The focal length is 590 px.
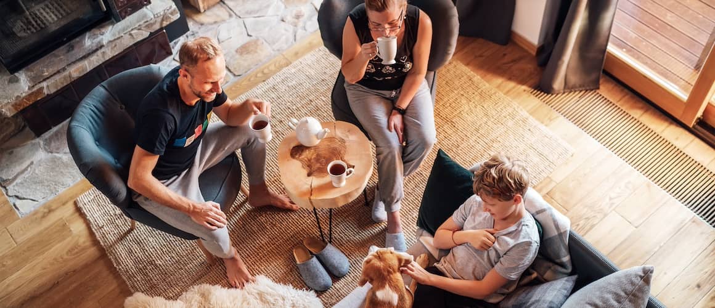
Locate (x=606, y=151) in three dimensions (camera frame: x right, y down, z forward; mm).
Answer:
(1185, -10, 2807)

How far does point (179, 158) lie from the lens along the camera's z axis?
211cm

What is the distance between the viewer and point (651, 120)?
9.55ft

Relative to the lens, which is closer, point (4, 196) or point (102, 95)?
point (102, 95)

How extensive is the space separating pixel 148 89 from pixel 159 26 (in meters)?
1.02

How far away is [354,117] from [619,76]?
4.95 feet

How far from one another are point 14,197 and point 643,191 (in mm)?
2907

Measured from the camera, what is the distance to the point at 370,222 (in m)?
2.60

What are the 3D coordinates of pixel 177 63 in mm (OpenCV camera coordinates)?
(-1002, -502, 3273)

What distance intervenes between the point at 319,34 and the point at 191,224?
63.8 inches

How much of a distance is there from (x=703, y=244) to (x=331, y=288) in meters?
1.57

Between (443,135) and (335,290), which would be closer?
(335,290)

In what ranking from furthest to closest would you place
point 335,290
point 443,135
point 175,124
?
point 443,135 > point 335,290 > point 175,124

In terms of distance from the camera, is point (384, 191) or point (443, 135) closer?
point (384, 191)

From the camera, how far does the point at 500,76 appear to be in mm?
3156

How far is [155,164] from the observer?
2.03m

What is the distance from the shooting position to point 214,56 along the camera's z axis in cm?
187

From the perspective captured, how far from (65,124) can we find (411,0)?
1.91 m

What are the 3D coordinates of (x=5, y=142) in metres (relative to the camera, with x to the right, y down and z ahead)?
(-1.78, -0.06, 2.98)

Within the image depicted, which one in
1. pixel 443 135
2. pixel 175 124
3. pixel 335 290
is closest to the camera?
pixel 175 124

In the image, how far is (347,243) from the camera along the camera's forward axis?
8.32 feet

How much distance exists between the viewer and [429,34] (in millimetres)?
2258

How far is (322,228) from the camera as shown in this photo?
8.51ft
